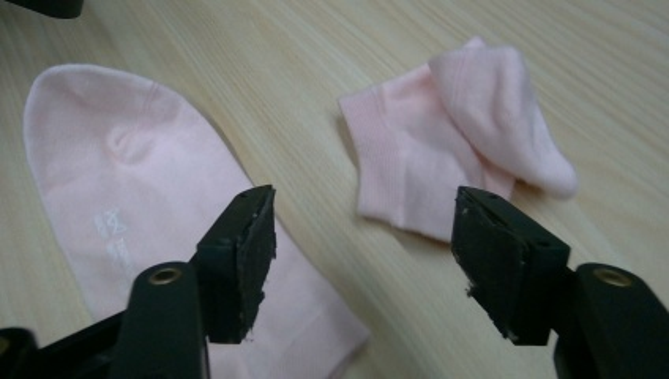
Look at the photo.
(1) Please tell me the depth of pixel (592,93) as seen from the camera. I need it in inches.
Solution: 7.1
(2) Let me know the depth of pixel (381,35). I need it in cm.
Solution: 19.8
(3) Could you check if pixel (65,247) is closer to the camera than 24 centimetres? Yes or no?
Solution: Yes
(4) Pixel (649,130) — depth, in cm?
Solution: 17.2
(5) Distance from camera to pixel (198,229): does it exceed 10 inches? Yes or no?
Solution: No
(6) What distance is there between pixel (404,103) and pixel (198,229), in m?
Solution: 0.118
